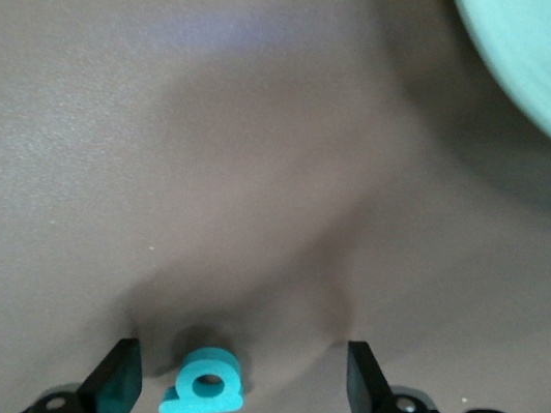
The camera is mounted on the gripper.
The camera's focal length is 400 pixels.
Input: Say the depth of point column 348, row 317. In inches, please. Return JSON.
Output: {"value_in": 5.9}
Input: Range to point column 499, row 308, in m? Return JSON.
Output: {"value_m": 0.152}
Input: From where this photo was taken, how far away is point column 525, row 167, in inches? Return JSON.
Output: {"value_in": 5.4}
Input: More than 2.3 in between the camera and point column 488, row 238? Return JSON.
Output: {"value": true}
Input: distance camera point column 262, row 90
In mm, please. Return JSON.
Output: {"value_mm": 129}
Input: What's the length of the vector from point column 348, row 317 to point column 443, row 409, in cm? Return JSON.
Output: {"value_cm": 6.0}
